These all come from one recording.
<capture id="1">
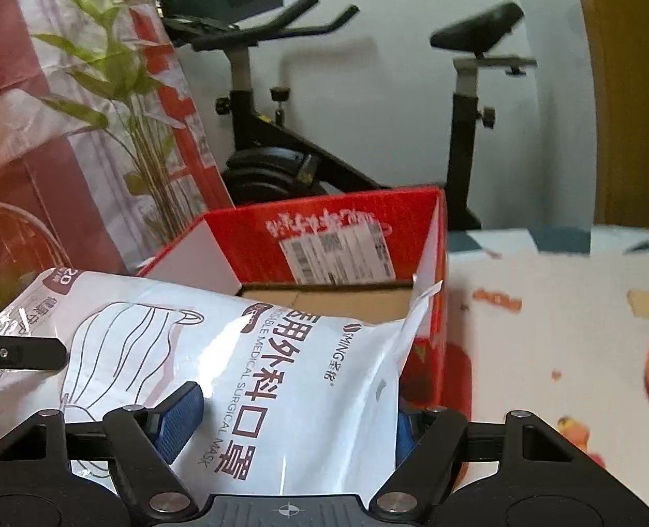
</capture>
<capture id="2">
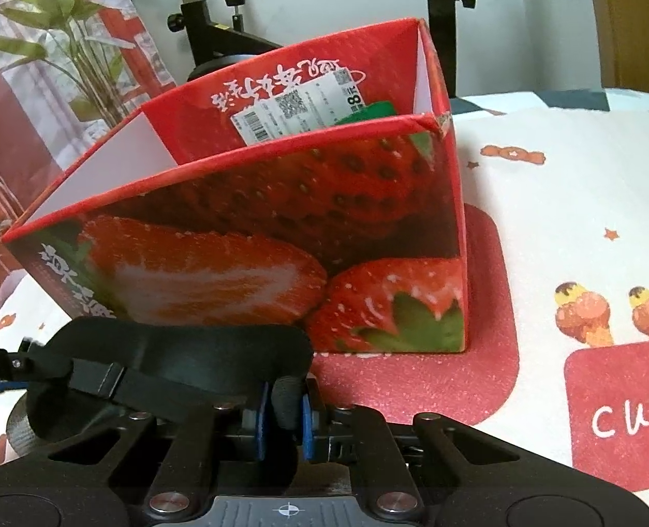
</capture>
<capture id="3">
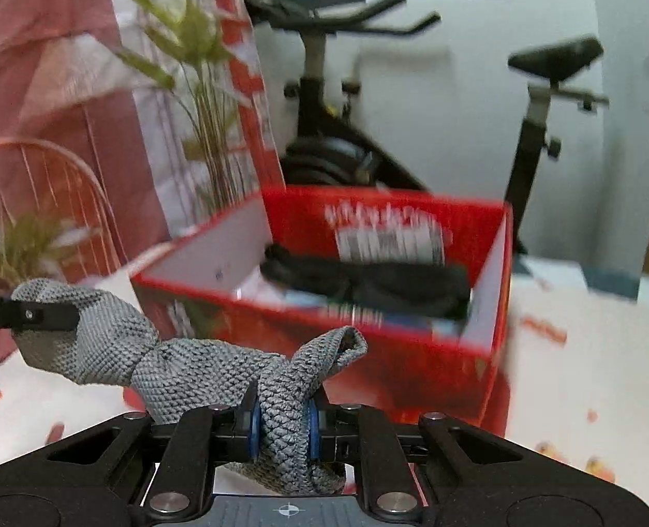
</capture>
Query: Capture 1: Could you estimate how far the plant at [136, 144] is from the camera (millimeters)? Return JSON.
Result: {"result_mm": 720}
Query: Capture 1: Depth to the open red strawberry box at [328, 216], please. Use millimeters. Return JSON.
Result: {"result_mm": 433}
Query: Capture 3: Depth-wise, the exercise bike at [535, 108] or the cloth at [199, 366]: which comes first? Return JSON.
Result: {"result": "cloth"}
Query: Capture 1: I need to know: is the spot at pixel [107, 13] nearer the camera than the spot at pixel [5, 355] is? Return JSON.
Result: {"result": false}
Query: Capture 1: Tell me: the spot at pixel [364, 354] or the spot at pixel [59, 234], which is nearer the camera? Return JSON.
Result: {"result": "spot at pixel [364, 354]"}
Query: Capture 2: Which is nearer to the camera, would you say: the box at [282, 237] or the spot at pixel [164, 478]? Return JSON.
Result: {"result": "spot at pixel [164, 478]"}
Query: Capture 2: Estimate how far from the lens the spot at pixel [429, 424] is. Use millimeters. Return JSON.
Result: {"result_mm": 84}
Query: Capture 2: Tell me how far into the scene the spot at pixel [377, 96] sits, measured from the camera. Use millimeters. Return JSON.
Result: {"result_mm": 313}
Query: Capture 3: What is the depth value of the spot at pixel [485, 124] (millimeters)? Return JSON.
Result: {"result_mm": 1045}
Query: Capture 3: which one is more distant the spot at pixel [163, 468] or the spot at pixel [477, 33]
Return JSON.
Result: {"result": "spot at pixel [477, 33]"}
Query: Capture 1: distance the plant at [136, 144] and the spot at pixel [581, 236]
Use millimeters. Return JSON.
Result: {"result_mm": 831}
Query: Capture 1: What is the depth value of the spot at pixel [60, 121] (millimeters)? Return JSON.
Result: {"result_mm": 541}
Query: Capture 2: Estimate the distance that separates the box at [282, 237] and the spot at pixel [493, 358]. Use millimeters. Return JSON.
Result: {"result_mm": 122}
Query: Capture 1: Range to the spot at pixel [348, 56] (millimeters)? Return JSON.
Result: {"result_mm": 1075}
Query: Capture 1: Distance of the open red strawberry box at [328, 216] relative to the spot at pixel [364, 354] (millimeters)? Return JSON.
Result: {"result_mm": 308}
